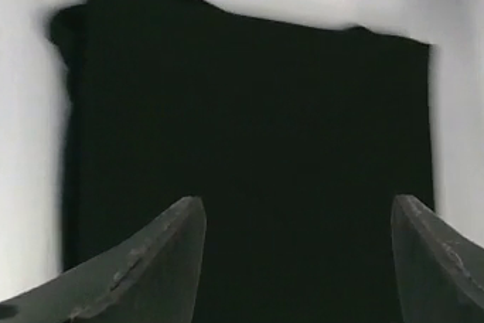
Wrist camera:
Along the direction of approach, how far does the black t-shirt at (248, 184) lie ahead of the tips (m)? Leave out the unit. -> 0.122
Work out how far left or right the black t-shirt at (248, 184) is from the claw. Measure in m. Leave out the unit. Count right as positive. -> -0.032
